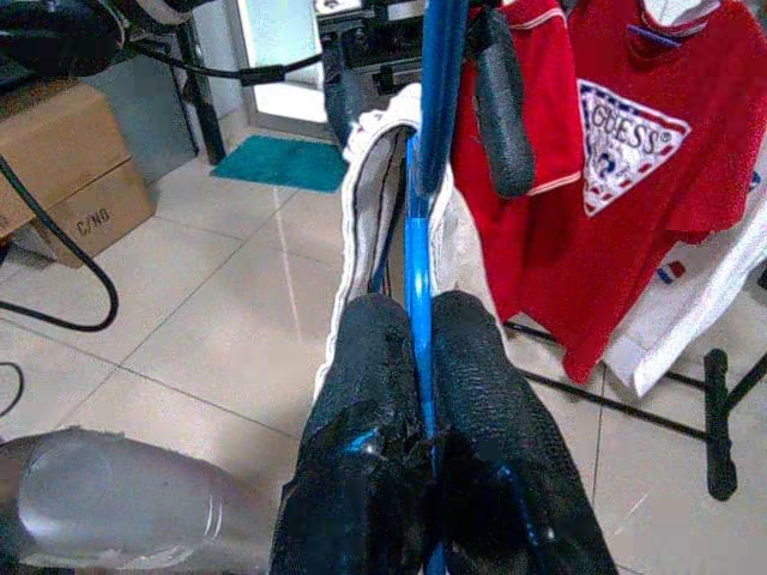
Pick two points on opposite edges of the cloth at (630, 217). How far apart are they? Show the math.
True span ≈ 53.6 cm
Endpoints: (593, 366), (673, 49)
Span in pixels = √((673 − 593)² + (366 − 49)²) = 327 px
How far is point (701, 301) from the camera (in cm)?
77.9
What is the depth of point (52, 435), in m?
0.336
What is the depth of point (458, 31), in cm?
6.2
